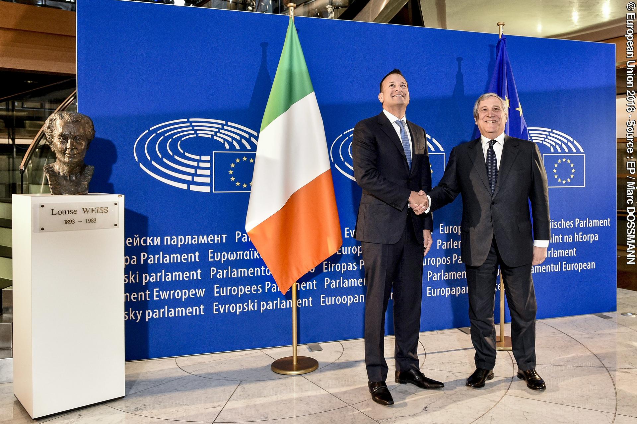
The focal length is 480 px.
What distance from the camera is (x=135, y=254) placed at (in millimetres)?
3135

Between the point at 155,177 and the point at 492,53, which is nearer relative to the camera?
the point at 155,177

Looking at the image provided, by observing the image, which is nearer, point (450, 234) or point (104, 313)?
point (104, 313)

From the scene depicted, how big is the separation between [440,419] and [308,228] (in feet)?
4.35

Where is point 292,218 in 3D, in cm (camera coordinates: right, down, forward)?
(-16, 4, 303)

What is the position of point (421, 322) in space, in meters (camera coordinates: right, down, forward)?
(0.79, 0.85, 3.71)

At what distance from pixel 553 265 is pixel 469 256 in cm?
176

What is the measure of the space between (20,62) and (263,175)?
163 inches

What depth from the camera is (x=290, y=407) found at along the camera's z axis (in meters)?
2.48

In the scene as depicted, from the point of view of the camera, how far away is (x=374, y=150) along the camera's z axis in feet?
8.52

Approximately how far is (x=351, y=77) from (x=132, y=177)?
1688 millimetres

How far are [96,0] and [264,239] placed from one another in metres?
1.83

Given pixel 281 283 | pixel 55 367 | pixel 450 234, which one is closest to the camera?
pixel 55 367

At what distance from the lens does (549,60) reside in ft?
13.2

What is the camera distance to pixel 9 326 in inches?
117

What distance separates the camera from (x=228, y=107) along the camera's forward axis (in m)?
3.29

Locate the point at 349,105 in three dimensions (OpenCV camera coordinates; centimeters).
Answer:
(22, -78, 353)

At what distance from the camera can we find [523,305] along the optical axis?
2637 mm

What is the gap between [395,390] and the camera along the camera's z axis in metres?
2.66

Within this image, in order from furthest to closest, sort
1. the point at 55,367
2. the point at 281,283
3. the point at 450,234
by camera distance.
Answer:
the point at 450,234
the point at 281,283
the point at 55,367

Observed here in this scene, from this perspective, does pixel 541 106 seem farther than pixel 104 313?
Yes

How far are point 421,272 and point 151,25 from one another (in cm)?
231

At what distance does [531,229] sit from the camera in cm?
261
